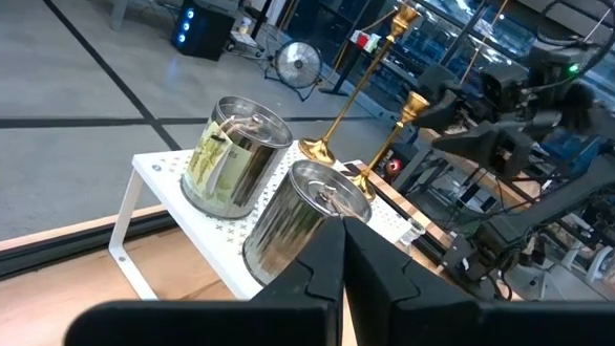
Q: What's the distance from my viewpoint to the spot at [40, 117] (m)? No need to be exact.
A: 1.9 meters
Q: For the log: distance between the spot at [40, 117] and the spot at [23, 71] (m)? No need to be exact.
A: 0.5 meters
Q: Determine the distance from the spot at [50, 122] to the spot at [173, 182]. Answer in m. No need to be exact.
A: 2.0 meters
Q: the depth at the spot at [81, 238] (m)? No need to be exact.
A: 0.4 meters
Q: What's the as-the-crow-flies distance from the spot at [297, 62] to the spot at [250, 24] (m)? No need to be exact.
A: 1.0 meters
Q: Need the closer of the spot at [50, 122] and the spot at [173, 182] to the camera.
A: The spot at [173, 182]
